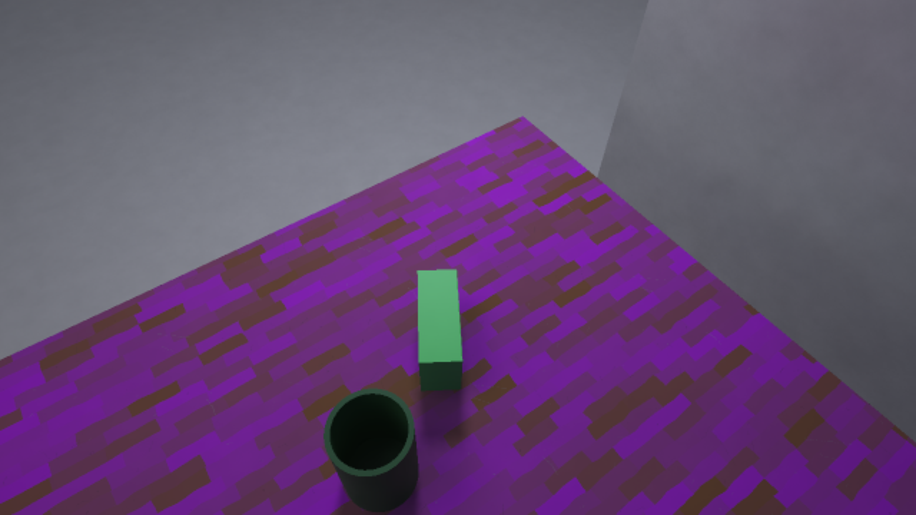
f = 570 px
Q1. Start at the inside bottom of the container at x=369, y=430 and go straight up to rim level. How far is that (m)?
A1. 0.087

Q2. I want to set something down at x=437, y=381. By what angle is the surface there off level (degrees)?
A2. 90

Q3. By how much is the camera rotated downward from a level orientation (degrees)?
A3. 52

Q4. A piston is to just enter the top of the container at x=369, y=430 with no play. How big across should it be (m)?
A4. 0.056

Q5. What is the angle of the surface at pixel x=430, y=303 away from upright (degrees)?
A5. 90

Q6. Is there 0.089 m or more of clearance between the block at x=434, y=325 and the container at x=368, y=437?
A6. No.

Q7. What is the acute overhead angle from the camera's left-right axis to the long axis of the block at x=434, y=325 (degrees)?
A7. 87

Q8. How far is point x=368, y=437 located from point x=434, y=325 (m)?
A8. 0.109

